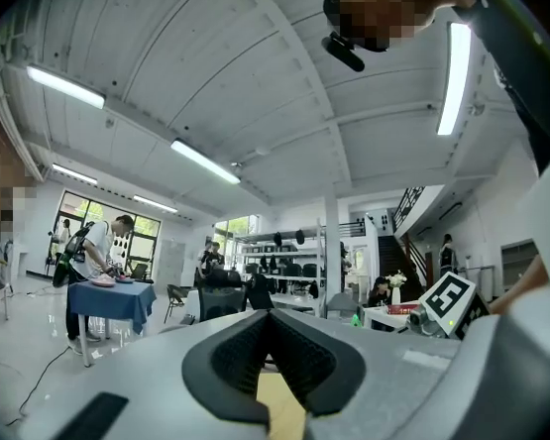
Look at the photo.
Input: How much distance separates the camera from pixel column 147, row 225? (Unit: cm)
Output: roughly 434.7 cm
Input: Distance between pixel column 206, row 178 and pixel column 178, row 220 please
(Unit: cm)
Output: roughly 291.5 cm
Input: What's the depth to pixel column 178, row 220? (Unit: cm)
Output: roughly 491.0 cm
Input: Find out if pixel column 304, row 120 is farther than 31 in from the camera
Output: yep
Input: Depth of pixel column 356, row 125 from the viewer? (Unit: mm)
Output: roughly 1707 mm
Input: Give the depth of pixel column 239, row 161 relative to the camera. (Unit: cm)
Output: roughly 247.1 cm
